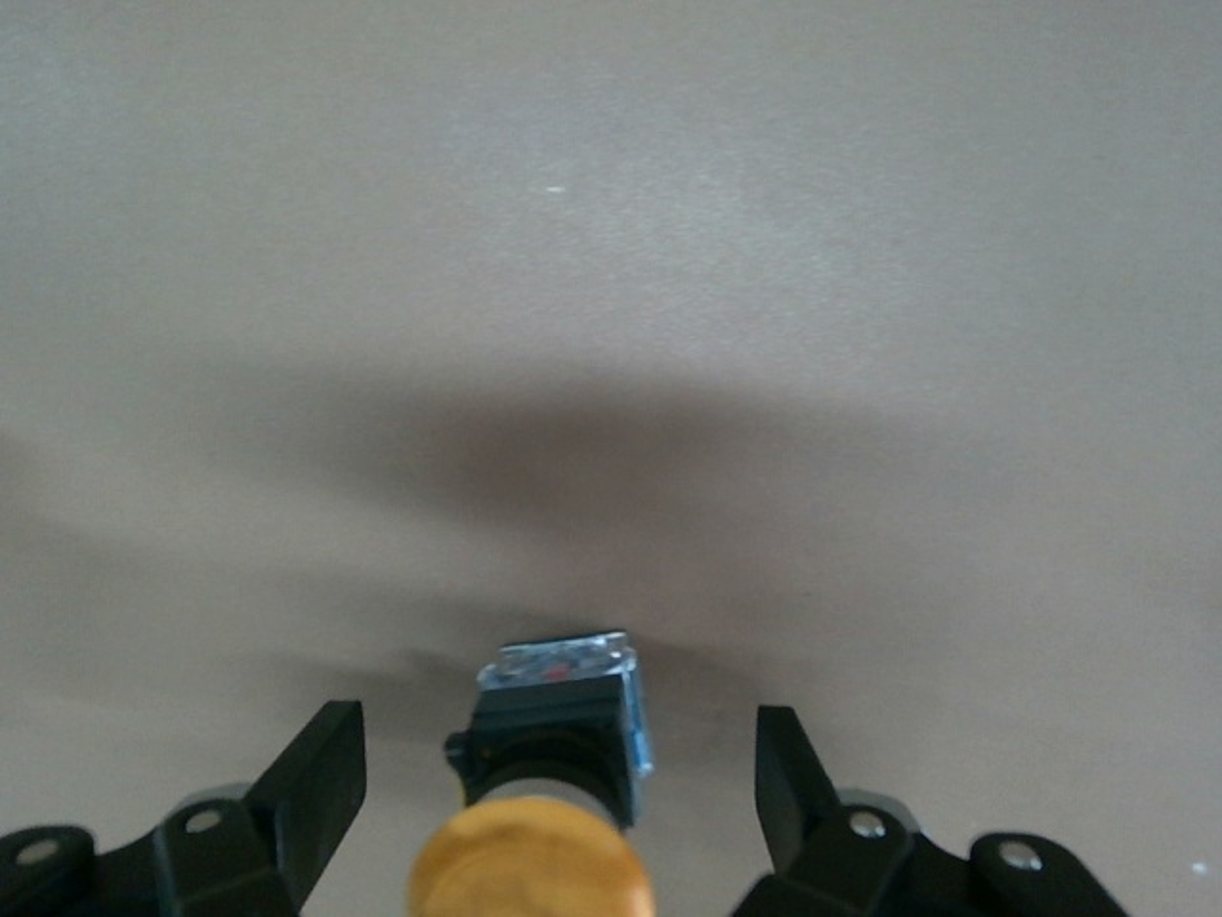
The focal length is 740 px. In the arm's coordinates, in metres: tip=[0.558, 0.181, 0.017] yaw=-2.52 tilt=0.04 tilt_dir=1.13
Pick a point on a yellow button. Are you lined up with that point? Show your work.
Yellow button: at (545, 810)
Spot straight below the gripper: (575, 685)
Gap right in the picture ≈ 0.002 m
Gap up in the picture ≈ 0.012 m, after correcting for the viewing angle (in raw pixels, the point is below the landing spot)
Picture right, in the arm's axes = (cos(yaw), sin(yaw)) = (cos(-2.52), sin(-2.52)) = (-0.813, -0.582)
Picture up, in the arm's axes = (-sin(yaw), cos(yaw)) = (0.582, -0.813)
Move = gap right * picture right + gap up * picture up = 0.002 * (-0.813, -0.582) + 0.012 * (0.582, -0.813) = (0.005, -0.011) m
Target = tip + move = (0.558, 0.181) + (0.005, -0.011) = (0.563, 0.170) m
Distance to move = sqrt(0.005^2 + (-0.011)^2) = 0.012 m
Lined up (within 0.02 m)? 0.012 < 0.02, so yes
